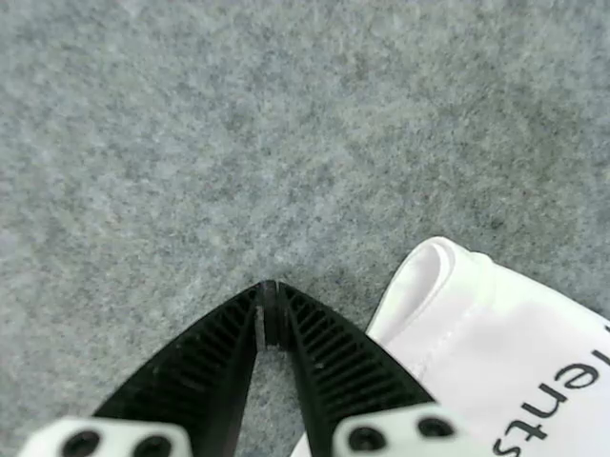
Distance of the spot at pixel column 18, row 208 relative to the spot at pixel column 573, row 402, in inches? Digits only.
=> 6.9
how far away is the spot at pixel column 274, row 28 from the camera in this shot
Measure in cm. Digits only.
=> 12.0
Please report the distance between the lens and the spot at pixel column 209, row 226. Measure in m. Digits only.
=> 0.126
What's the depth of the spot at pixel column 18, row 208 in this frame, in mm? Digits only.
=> 119
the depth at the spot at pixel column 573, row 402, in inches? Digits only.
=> 5.4
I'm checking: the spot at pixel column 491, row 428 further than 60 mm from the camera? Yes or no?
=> yes
